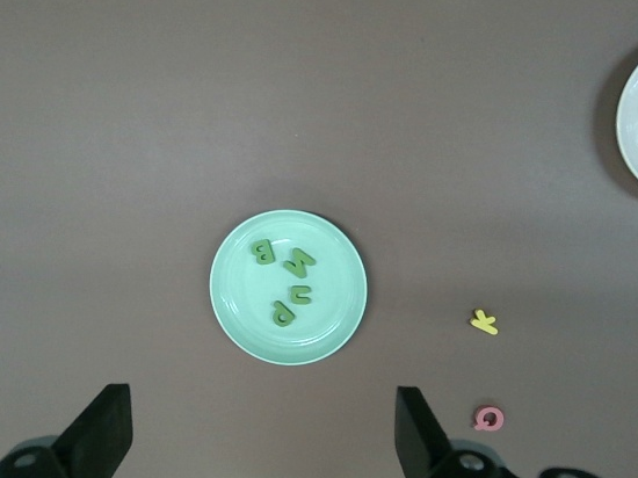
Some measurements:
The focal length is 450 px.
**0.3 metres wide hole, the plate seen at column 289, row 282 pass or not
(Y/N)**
Y

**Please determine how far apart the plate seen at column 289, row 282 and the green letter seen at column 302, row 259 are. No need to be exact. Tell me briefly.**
Around 0.04 metres, point to point.

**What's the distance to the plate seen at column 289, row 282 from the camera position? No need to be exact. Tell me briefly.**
Around 0.59 metres.

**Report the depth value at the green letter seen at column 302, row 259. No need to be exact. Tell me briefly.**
About 0.58 metres from the camera.

